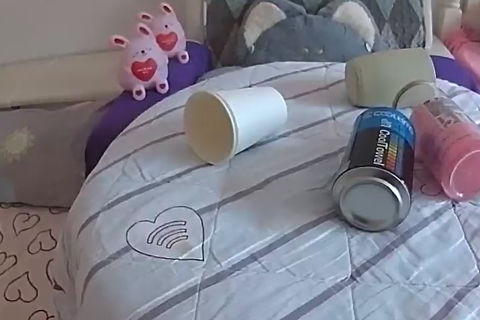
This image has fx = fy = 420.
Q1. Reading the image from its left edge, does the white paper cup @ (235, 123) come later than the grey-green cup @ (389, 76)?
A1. no

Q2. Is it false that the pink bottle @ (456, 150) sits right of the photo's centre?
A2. no

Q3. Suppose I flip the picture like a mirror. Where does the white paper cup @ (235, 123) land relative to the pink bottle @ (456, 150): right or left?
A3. right

